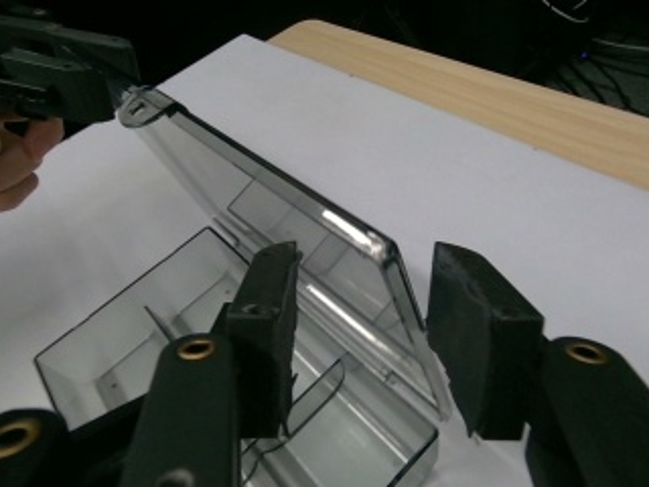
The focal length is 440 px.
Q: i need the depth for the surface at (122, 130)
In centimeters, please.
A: 47.5 centimeters
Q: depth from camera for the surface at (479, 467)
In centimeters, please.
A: 20.1 centimeters
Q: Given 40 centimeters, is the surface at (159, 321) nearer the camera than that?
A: yes
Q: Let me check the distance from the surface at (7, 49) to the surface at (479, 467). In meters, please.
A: 0.296 meters
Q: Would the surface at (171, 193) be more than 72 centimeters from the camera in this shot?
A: no
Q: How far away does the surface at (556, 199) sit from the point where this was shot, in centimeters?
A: 28.9 centimeters
